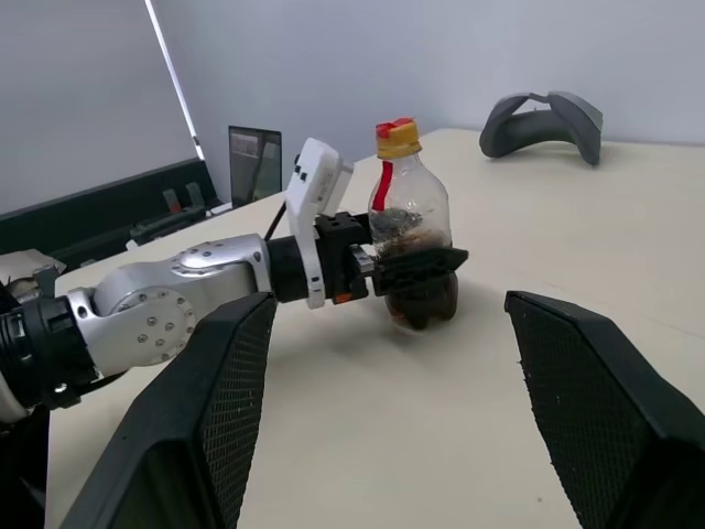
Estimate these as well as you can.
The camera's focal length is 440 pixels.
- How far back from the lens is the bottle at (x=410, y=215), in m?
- ~0.304 m.
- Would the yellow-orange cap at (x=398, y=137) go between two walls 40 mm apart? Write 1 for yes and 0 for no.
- 1
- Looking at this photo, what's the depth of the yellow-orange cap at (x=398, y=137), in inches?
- ~11.2 in.
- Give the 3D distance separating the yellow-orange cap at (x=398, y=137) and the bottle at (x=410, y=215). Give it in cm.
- ~5.4 cm.
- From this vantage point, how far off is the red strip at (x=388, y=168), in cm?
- ~30.3 cm.
